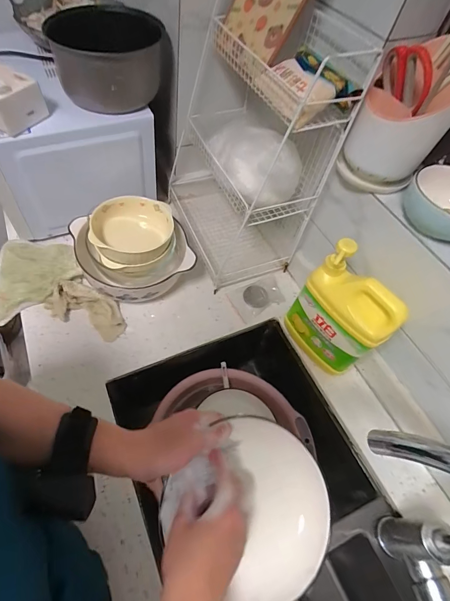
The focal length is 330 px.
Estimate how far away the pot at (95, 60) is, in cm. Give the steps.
Endpoints: (42, 30), (163, 30)
Physical size ≈ 23.1 cm
Size in pixels = 163 − 42 = 121 px
Depth = focal length × physical size / size in pixels = 330 × 23.1 / 121 = 63.0 cm
